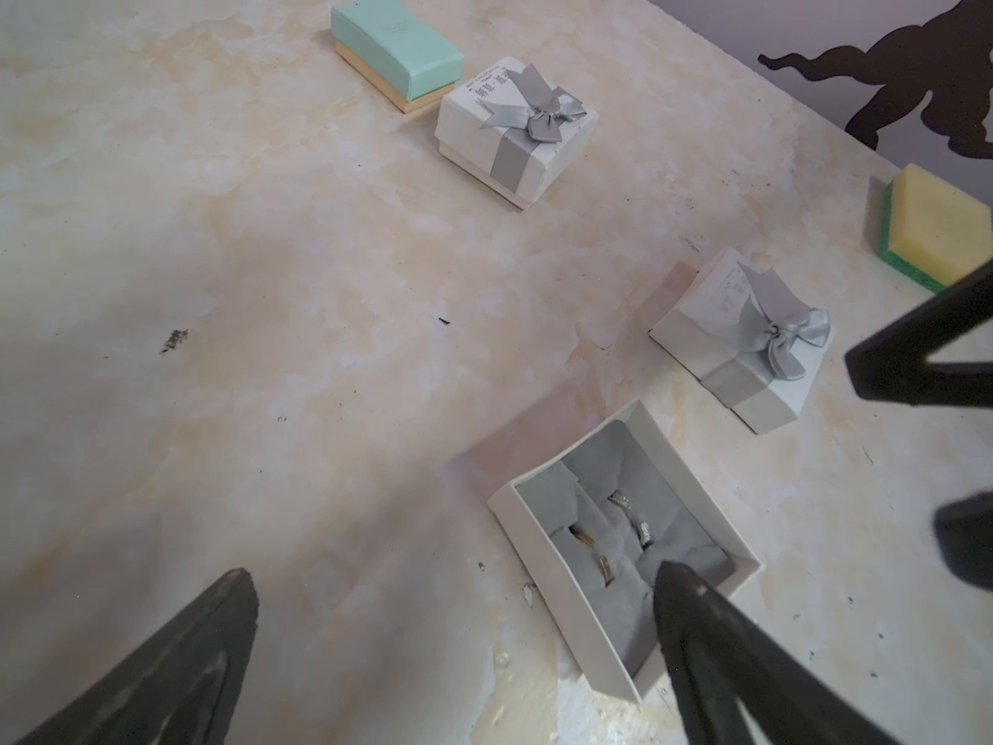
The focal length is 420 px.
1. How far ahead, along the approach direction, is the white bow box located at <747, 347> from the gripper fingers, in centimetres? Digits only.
13.0
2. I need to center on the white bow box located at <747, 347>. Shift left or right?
right
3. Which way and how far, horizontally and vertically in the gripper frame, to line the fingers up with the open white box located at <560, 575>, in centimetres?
4.0 right, then 4.7 down
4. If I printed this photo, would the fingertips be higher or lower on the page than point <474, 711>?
higher
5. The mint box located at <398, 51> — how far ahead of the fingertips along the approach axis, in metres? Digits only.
0.261
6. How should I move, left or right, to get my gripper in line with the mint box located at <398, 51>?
left
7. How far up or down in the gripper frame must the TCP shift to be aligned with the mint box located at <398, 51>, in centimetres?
13.0 up
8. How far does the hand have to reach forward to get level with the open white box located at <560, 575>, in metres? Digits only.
0.040
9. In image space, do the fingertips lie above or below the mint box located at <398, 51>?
below
